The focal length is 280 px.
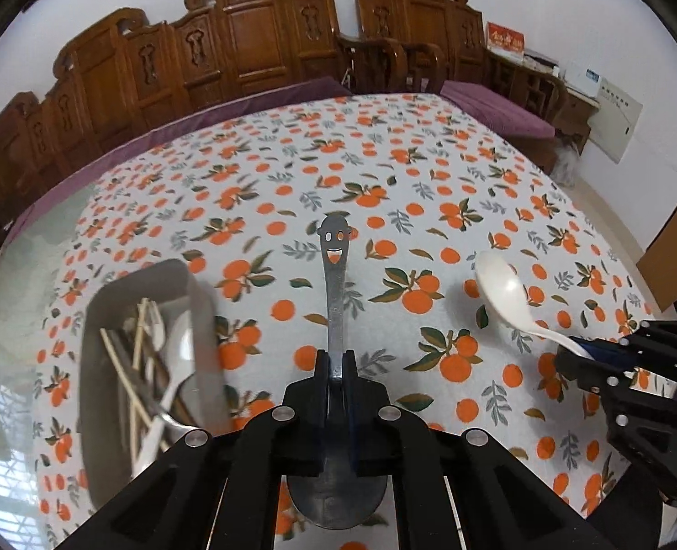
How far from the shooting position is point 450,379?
0.20 meters

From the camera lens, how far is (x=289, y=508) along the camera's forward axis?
0.14 meters

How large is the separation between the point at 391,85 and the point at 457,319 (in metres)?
0.69

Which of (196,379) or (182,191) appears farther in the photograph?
(182,191)

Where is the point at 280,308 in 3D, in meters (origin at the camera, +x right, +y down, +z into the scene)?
(-0.051, 0.029, 0.240)

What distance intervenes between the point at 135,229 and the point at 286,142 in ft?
0.90

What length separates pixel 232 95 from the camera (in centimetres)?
93.9

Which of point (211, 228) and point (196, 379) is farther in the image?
point (211, 228)

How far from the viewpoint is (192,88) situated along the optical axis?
2.823 ft

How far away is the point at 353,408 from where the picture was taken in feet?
0.26

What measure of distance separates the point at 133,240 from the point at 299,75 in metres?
1.04

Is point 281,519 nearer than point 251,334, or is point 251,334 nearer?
point 281,519

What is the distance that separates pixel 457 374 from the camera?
0.20m

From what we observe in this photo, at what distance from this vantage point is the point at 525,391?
0.602 ft

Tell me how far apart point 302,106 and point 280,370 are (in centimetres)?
54.8

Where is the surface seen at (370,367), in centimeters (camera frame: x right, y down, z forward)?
(2.5, 7.1, 20.7)

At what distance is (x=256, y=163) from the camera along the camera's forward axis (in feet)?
1.26

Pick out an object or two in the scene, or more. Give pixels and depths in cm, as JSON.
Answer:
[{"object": "tray", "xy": [208, 344], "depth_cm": 19.8}, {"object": "metal spoon", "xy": [335, 298], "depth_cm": 14.3}]
